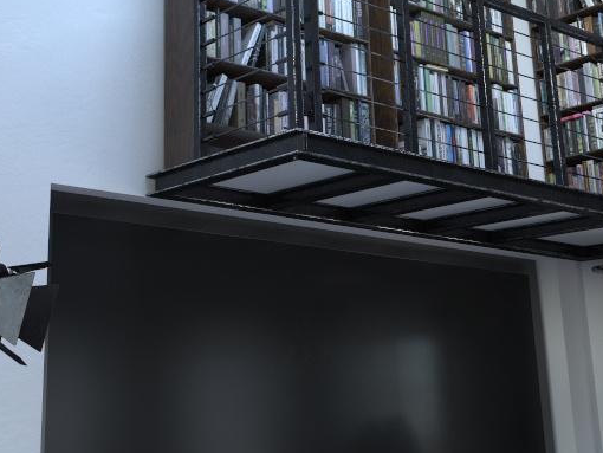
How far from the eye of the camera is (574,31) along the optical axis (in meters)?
5.20

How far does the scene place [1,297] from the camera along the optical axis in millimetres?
2996

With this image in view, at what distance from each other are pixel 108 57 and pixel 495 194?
1.75 m

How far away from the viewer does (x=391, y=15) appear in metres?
5.32

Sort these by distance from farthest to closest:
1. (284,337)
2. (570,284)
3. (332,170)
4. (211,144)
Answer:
(570,284) > (284,337) > (211,144) > (332,170)

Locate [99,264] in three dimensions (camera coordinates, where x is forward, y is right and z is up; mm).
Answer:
(4370, -841, -161)

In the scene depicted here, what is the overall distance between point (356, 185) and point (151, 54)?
1073mm

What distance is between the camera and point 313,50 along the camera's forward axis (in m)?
3.93

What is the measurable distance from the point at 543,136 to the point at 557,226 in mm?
1047

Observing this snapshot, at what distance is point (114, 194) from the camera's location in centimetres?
437

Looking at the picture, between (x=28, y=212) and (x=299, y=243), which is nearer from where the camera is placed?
(x=28, y=212)

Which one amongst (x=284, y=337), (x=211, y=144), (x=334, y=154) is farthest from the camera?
(x=284, y=337)

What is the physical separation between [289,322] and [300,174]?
905mm

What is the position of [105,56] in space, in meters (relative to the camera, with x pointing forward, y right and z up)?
(4.39, -0.83, 0.72)

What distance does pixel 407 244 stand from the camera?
5.71 m

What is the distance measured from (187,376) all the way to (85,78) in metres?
1.35

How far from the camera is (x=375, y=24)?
534 cm

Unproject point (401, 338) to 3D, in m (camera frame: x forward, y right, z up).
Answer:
(5.57, 0.50, -0.56)

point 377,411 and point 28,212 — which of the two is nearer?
point 28,212

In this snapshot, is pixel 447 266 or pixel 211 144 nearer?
pixel 211 144

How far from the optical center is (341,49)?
16.8 ft

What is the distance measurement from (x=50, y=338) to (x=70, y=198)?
1.90 ft

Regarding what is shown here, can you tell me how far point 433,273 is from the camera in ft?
19.1
